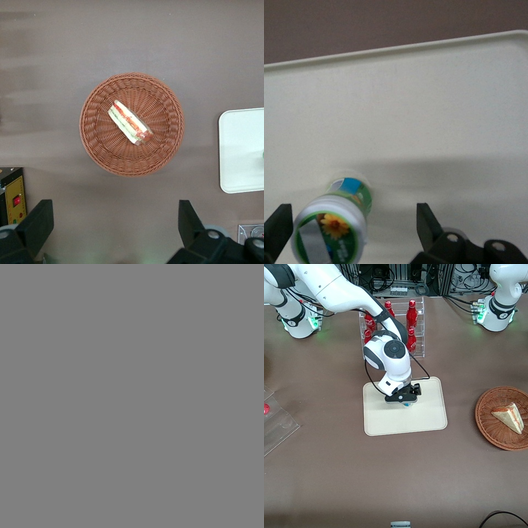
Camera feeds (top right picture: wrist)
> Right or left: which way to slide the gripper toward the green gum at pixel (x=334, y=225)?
Measured against the claw, the green gum at pixel (x=334, y=225) lies left.
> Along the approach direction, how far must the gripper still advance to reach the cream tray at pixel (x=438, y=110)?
The cream tray at pixel (x=438, y=110) lies ahead of the gripper tips, along the gripper axis, by 7.4 centimeters.
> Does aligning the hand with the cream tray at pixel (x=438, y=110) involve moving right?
Yes
